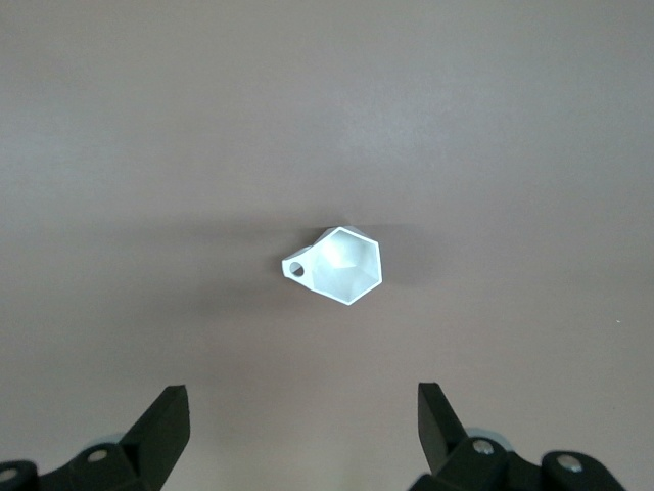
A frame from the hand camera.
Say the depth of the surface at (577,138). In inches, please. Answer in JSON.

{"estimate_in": 19.2}

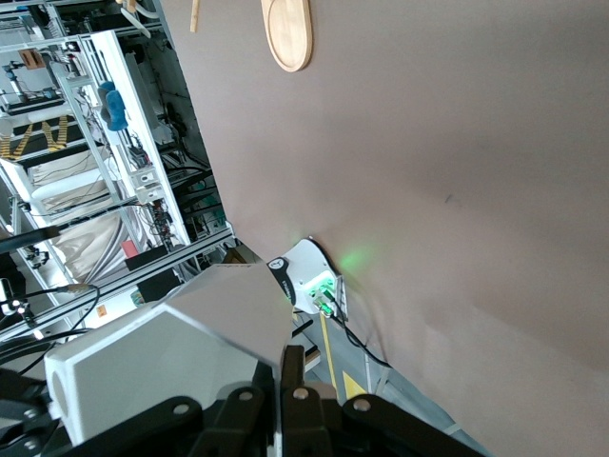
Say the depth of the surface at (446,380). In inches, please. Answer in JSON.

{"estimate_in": 29.4}

